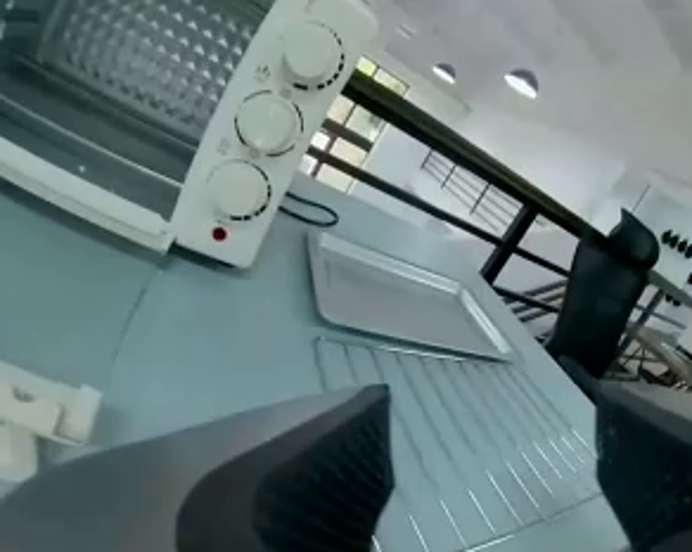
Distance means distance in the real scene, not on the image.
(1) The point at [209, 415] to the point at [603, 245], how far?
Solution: About 50.5 inches.
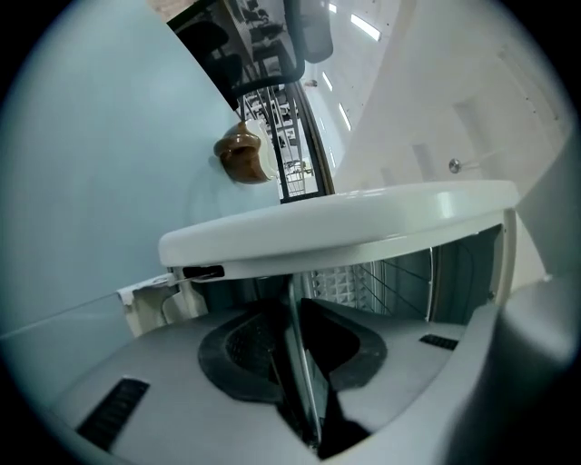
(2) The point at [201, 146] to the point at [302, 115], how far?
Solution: About 30.6 inches.
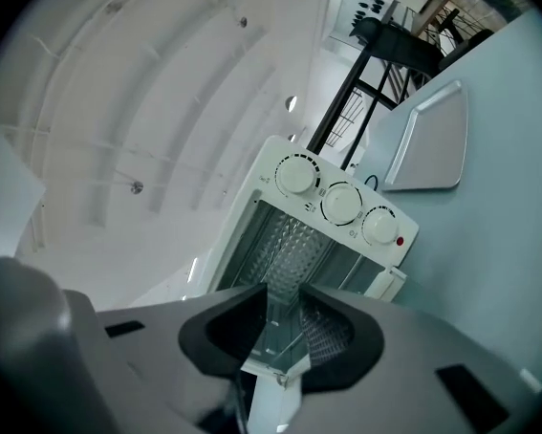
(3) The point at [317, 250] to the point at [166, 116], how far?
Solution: About 126.1 inches.
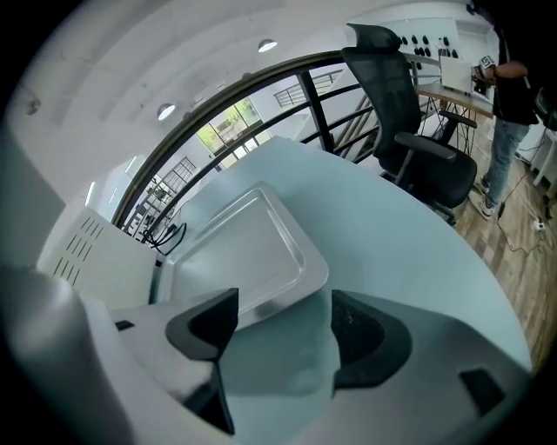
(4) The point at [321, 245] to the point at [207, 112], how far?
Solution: About 25.1 inches.
